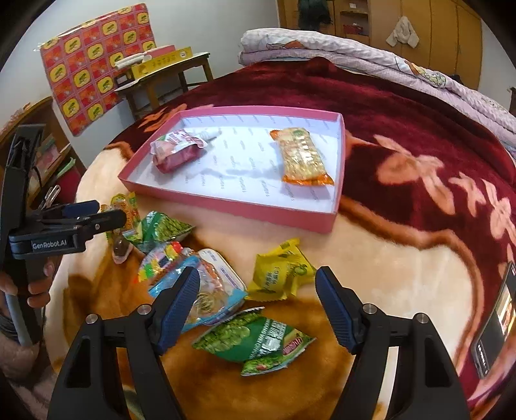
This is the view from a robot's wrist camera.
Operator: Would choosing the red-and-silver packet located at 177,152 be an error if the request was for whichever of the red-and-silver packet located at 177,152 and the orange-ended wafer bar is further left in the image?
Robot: No
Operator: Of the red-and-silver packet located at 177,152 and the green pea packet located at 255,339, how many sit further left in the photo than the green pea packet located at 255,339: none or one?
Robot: One
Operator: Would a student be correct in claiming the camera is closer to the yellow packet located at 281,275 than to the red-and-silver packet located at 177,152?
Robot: Yes
